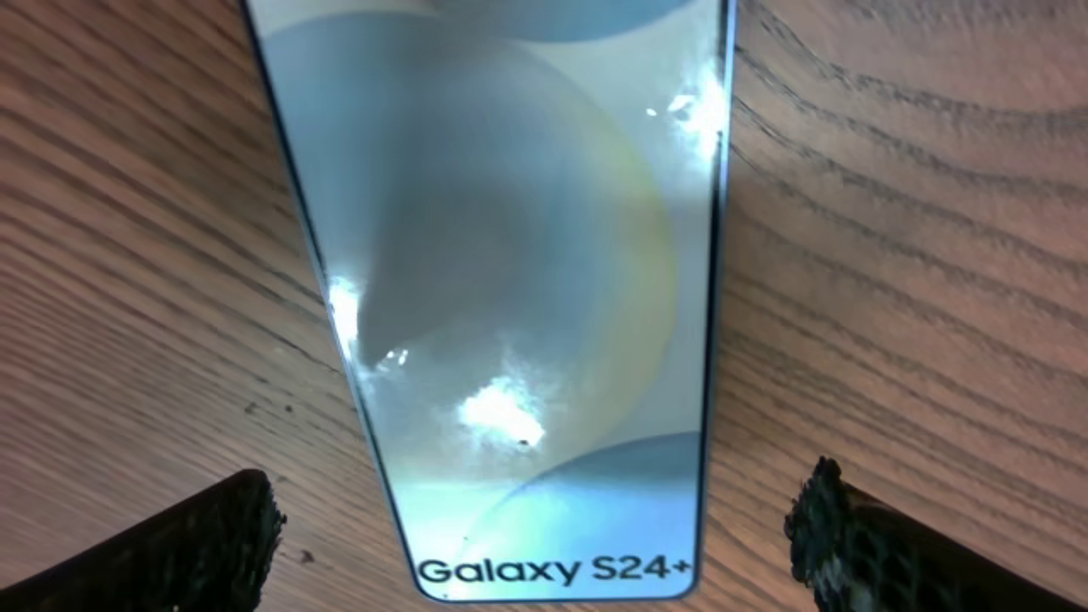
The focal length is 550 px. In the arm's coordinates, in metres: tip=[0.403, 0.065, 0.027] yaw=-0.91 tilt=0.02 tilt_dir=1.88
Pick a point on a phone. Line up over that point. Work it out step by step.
Phone: pixel (504, 126)
Where the gripper would land: (543, 417)
Gap right in the picture ≈ -0.007 m
Gap up in the picture ≈ 0.060 m
Picture right, in the arm's axes = (cos(yaw), sin(yaw)) = (cos(-0.91), sin(-0.91)) = (0.614, -0.790)
Picture up, in the arm's axes = (-sin(yaw), cos(yaw)) = (0.790, 0.614)
Move = gap right × picture right + gap up × picture up = -0.007 × (0.614, -0.790) + 0.060 × (0.790, 0.614) = (0.043, 0.042) m
New position = tip + move = (0.403, 0.065) + (0.043, 0.042) = (0.446, 0.107) m
Distance to move = √(0.043² + 0.042²) = 0.060 m
Lined up before moving (within 0.02 m)? 0.060 ≥ 0.02, so no
